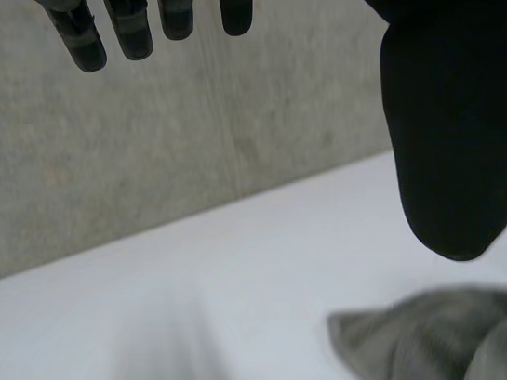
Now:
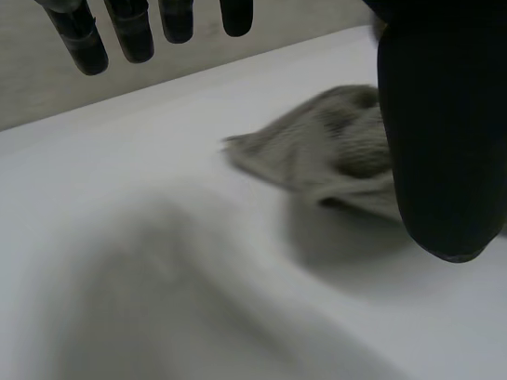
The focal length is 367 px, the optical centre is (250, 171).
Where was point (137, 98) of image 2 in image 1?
[253, 211]
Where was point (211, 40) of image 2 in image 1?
[324, 148]
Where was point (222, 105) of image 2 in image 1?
[330, 238]
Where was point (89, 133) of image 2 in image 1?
[213, 256]
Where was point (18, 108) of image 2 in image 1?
[158, 213]
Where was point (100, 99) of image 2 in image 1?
[222, 204]
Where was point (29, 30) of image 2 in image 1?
[173, 152]
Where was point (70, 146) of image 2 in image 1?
[197, 271]
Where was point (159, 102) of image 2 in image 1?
[273, 222]
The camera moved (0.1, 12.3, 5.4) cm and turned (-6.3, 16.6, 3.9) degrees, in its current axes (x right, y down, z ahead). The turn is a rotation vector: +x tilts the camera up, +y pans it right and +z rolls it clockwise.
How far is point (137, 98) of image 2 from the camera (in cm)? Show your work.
Match in image 1: (253, 211)
Lens distortion: small
Without the rotation = (253, 211) rotated by (6.3, -16.6, -3.9) degrees = (146, 174)
Shift in y = 174 - 98 = 76 px
Pixels from centre = 174 - 171 = 3 px
Depth = (focal length * move down - pixels from centre * move ahead) / shift = (367 * 12.3 - 3 * 5.4) / 76 = (4514.1 - 16.2) / 76 = 4497.9 / 76 = 59.2 cm
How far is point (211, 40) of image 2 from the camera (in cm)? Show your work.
Match in image 1: (324, 148)
Lens distortion: small
Without the rotation = (324, 148) rotated by (6.3, -16.6, -3.9) degrees = (214, 106)
Shift in y = 106 - 40 = 66 px
Pixels from centre = 106 - 171 = -65 px
Depth = (focal length * move down - pixels from centre * move ahead) / shift = (367 * 12.3 - (-65) * 5.4) / 66 = (4514.1 - (-351)) / 66 = 4865.1 / 66 = 73.7 cm
